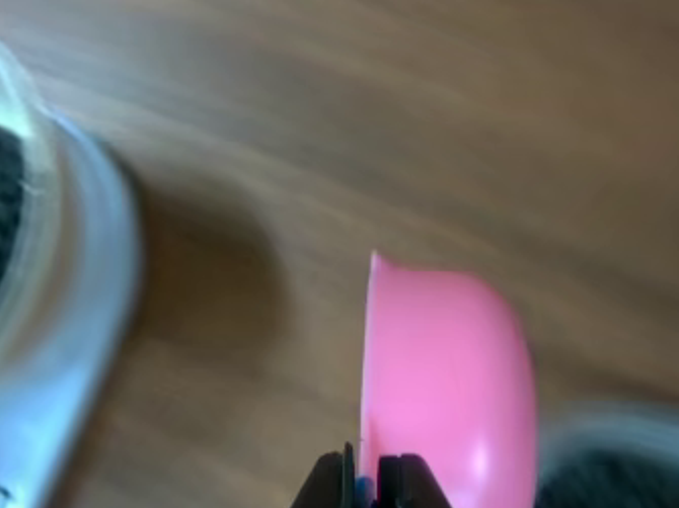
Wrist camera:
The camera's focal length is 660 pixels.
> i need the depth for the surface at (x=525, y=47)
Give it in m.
0.317
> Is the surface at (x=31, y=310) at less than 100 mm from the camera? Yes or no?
no
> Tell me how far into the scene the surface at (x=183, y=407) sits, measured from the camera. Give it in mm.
304
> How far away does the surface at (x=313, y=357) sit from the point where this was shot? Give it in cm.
30.1
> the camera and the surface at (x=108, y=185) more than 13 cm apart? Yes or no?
yes
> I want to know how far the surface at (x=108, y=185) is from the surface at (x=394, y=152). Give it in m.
0.132
